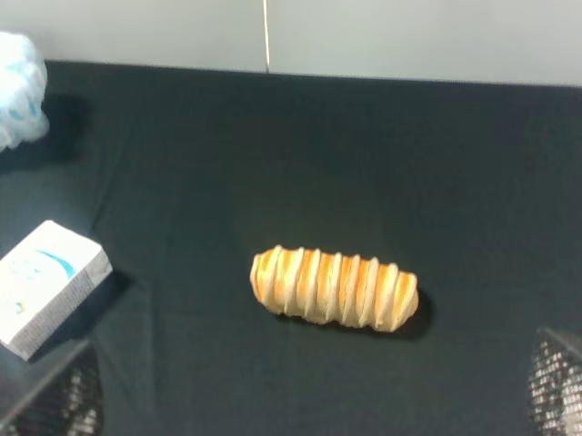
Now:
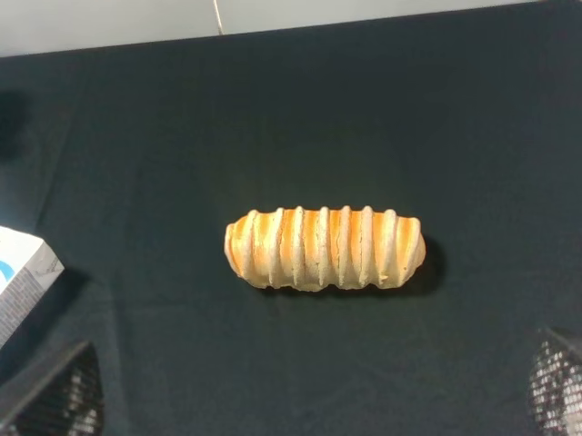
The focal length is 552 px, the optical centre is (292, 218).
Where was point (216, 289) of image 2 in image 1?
[238, 307]
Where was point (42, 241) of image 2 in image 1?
[100, 248]
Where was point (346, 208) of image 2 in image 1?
[357, 257]
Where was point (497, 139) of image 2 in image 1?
[496, 210]
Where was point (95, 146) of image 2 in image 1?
[147, 161]
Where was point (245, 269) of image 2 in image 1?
[265, 297]
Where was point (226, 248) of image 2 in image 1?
[252, 277]
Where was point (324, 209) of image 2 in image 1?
[338, 255]
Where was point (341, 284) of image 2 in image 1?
[343, 322]
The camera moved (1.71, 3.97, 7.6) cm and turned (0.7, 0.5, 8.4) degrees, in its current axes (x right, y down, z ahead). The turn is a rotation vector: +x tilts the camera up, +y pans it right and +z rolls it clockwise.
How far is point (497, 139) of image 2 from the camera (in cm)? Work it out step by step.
In image 1: (496, 210)
Lens distortion: small
With the camera's turn undone = (496, 210) rotated by (-0.7, -0.5, -8.4) degrees = (488, 187)
Disparity in y = 187 - 139 = 48 px
Pixels from centre = 187 - 218 = -31 px
Depth = (focal length * move down - pixels from centre * move ahead) / disparity = (552 * 3.97 - (-31) * 7.6) / 48 = (2191.44 - (-235.6)) / 48 = 2427.04 / 48 = 50.6 cm
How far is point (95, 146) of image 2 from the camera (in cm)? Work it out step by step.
In image 1: (147, 161)
Lens distortion: small
With the camera's turn undone = (147, 161) rotated by (-0.7, -0.5, -8.4) degrees = (136, 190)
Disparity in y = 190 - 146 = 44 px
Pixels from centre = 190 - 218 = -28 px
Depth = (focal length * move down - pixels from centre * move ahead) / disparity = (552 * 3.97 - (-28) * 7.6) / 44 = (2191.44 - (-212.8)) / 44 = 2404.24 / 44 = 54.6 cm
